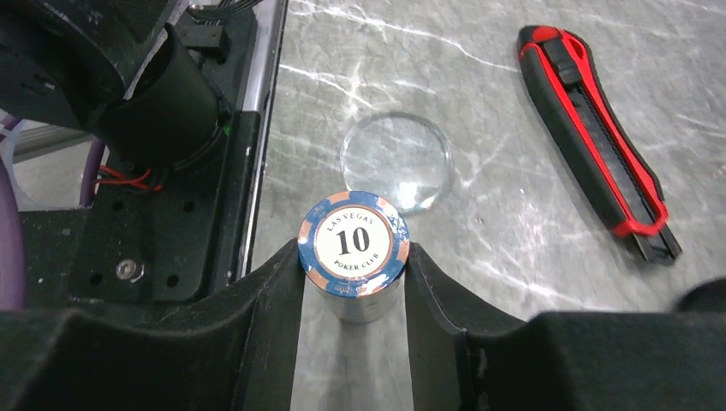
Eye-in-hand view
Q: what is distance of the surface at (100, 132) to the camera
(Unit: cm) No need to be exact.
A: The camera is 17 cm from the surface at (100, 132).
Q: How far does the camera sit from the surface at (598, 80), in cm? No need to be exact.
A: Looks like 22 cm.
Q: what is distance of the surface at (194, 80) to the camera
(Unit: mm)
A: I'd estimate 185 mm.
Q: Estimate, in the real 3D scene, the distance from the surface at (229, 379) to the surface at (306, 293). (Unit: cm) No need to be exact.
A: My estimate is 12 cm.
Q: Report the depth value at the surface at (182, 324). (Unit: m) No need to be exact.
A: I'd say 0.07 m.
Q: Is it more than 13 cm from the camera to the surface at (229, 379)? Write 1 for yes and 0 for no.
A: 0
